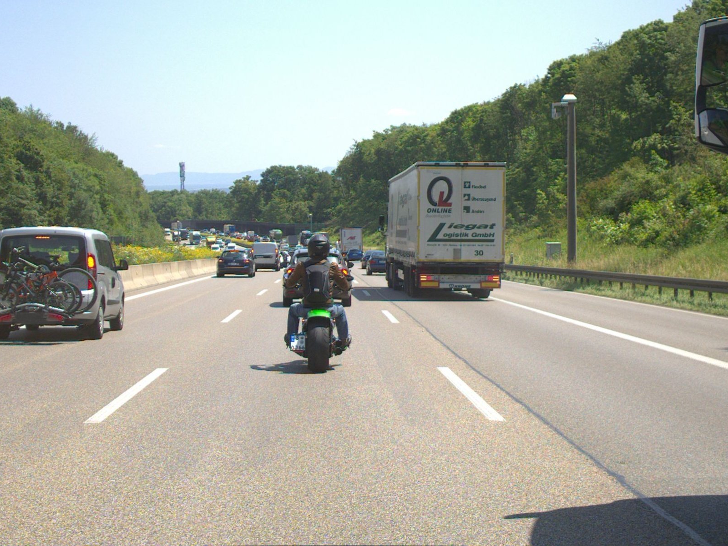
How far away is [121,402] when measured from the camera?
15.3 meters

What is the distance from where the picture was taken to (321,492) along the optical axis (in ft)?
31.8

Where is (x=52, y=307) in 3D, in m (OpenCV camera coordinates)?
(-4.80, 0.53, 23.92)

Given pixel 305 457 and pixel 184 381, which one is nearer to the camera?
pixel 305 457

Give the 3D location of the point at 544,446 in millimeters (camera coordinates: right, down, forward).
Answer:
(1381, 1316, 11969)

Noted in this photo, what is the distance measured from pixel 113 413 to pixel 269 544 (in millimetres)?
6528

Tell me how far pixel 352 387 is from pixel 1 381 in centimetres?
406

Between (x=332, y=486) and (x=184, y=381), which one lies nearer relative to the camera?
(x=332, y=486)

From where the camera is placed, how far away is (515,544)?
810 centimetres

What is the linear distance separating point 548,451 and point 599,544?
3693 millimetres

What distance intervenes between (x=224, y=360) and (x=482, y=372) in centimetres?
377

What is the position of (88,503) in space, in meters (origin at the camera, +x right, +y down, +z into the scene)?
(-1.64, 1.36, 9.26)

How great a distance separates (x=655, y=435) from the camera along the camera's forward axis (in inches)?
507

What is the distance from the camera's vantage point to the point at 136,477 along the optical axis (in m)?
10.3

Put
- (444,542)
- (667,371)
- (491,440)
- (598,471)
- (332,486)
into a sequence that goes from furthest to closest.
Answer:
(667,371) → (491,440) → (598,471) → (332,486) → (444,542)

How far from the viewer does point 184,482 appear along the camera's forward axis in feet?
33.2

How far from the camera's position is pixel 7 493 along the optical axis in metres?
9.60

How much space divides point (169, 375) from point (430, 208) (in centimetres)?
2588

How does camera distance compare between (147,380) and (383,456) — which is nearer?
(383,456)

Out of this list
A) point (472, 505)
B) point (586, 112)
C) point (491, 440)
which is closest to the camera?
point (472, 505)

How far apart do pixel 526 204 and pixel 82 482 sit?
115 feet

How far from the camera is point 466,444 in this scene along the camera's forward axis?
12.1m

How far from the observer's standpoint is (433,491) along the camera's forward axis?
32.4 feet
